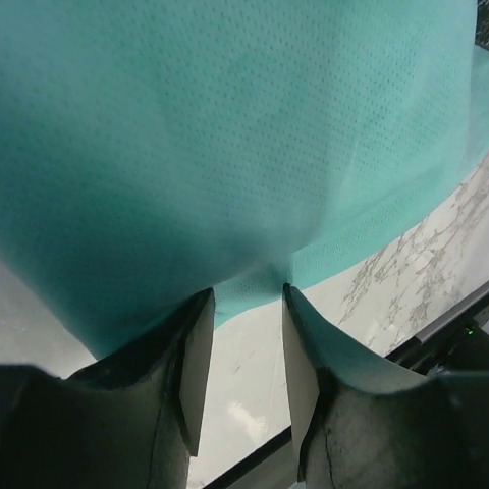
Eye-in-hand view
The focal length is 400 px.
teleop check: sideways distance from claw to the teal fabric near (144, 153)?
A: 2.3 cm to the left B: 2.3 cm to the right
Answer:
A
